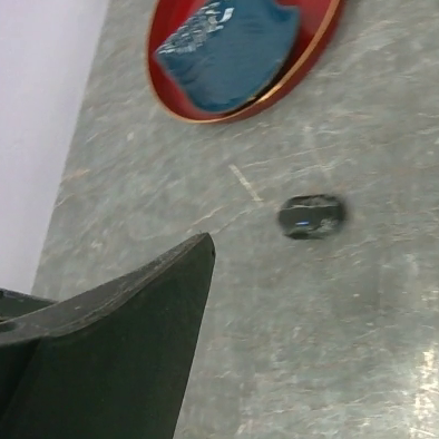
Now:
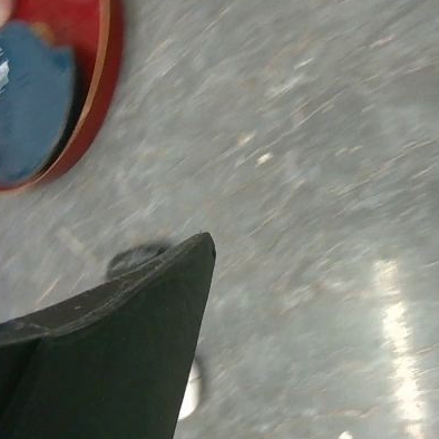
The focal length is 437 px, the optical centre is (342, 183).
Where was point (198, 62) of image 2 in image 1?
[416, 45]
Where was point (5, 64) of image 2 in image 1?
[229, 10]
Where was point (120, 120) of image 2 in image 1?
[320, 81]
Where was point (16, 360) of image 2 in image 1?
on the gripper
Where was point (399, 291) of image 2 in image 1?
out of view
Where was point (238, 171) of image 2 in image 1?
[436, 149]
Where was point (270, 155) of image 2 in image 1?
out of view
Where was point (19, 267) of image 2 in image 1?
[182, 190]
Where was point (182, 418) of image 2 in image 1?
[317, 363]
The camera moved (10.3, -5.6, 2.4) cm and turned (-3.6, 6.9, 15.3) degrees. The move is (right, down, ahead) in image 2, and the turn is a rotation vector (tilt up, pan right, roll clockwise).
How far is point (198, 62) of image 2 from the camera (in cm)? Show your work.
Match in image 1: (416, 45)
Lens distortion: small
With the camera's turn undone = (416, 45) rotated by (3.6, -6.9, -15.3) degrees = (321, 8)
Shift in x = 321 - 198 = 123 px
Pixels from centre = 321 - 342 = -21 px
Depth = (focal length * move right - pixels from centre * move ahead) / shift = (437 * 10.3 - (-21) * 2.4) / 123 = (4501.1 - (-50.4)) / 123 = 4551.5 / 123 = 37.0 cm
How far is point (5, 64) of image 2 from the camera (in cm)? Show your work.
Match in image 1: (229, 10)
Lens distortion: too large to triangulate
Estimated depth ~ 42.8 cm
